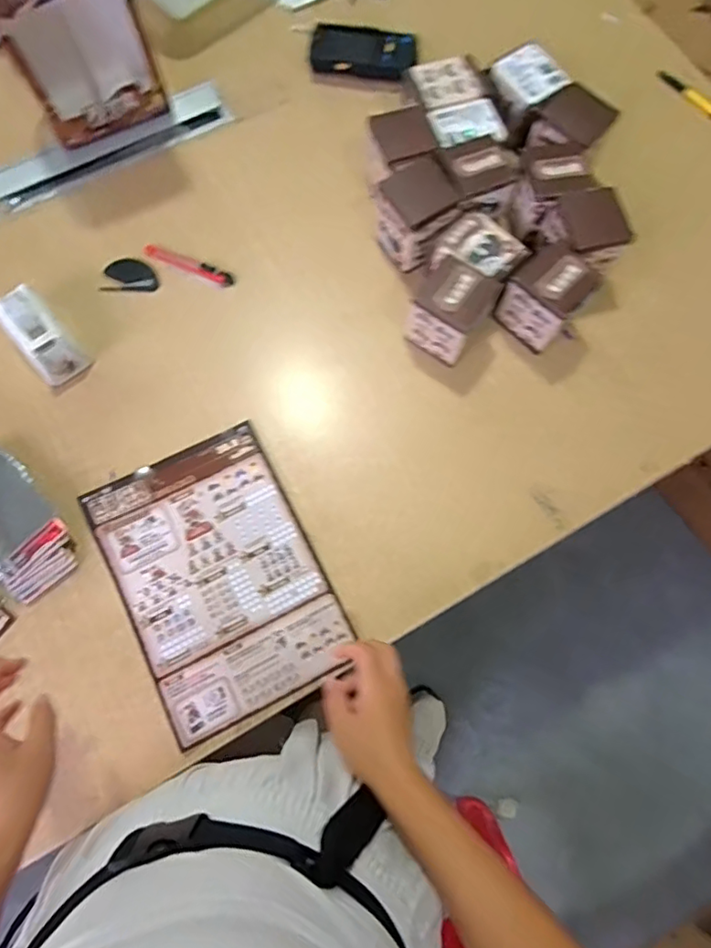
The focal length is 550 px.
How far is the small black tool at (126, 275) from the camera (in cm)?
69.0
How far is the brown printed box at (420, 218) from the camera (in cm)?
66.1
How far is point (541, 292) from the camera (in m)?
0.595
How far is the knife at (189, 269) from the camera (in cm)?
69.3
